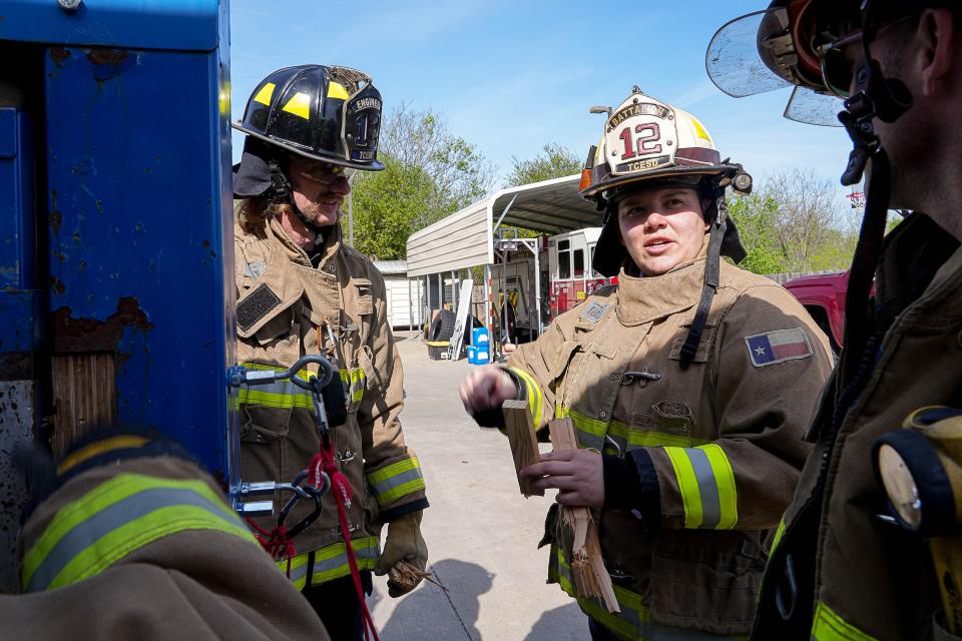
Input: Along the viewing direction, how far away is the tan firefighting glove?
Output: approx. 1.91 m
